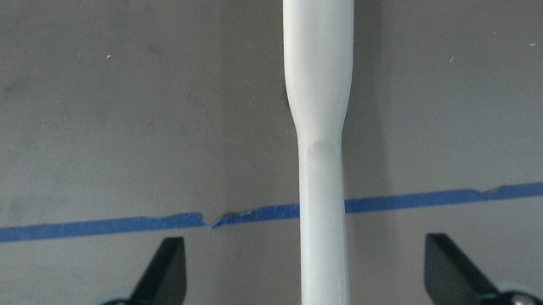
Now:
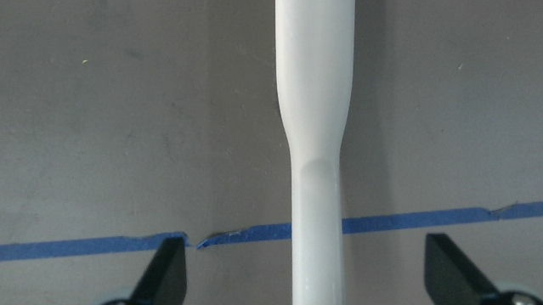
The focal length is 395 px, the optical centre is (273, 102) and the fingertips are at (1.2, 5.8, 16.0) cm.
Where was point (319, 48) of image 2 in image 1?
[322, 41]
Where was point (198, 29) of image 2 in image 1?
[211, 26]
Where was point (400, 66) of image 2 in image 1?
[396, 59]
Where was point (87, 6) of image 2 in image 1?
[110, 6]
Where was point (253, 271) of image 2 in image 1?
[263, 248]
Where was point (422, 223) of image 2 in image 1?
[418, 203]
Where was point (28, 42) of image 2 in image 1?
[57, 39]
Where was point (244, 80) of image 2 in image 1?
[253, 73]
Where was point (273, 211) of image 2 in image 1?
[281, 192]
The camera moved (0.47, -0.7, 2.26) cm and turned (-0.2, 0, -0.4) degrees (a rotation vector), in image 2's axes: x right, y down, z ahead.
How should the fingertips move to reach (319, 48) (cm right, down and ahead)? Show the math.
Same point in image 1: (322, 41)
Lens distortion: small
With the camera's turn undone = (322, 41) rotated by (0.2, 0, 0.4) degrees = (322, 40)
Disparity in y = 40 - 48 = -8 px, too small to triangulate
Depth ≈ 18.9 cm
Right of the camera = (x - centre x) * depth / focal length = (319 - 273) * 18.9 / 395 = 2.2 cm
Down from the camera = (y - centre y) * depth / focal length = (48 - 102) * 18.9 / 395 = -2.6 cm
Offset = (right, down, depth) - fingertips = (2.2, -2.6, 18.9) - (1.2, 5.8, 16.0) = (1.0, -8.4, 2.9) cm
Is that point where the fingertips would close? no
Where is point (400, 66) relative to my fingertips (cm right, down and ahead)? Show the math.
Same point in image 1: (396, 59)
Lens distortion: small
With the camera's turn undone = (396, 59) rotated by (0.2, 0, 0.4) degrees = (396, 58)
Disparity in y = 58 - 66 = -8 px, too small to triangulate
Depth ≈ 24.5 cm
Right of the camera = (x - centre x) * depth / focal length = (400 - 273) * 24.5 / 395 = 7.9 cm
Down from the camera = (y - centre y) * depth / focal length = (66 - 102) * 24.5 / 395 = -2.2 cm
Offset = (right, down, depth) - fingertips = (7.9, -2.2, 24.5) - (1.2, 5.8, 16.0) = (6.7, -8.0, 8.5) cm
Is that point where the fingertips would close? no
